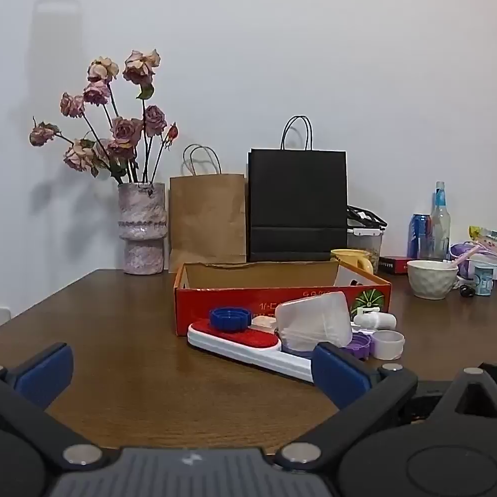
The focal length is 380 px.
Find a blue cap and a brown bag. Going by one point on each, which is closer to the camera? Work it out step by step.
Blue cap: at (229, 320), depth ≈ 44.9 cm
Brown bag: at (207, 205), depth ≈ 97.3 cm
Comparison: 44.9 < 97.3
Answer: blue cap
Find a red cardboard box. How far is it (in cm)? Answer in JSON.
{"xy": [199, 293], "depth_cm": 51.0}
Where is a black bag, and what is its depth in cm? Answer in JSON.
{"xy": [296, 189], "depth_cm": 89.8}
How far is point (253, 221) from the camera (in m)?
0.92
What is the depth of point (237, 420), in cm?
31.4
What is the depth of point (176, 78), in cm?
98.8
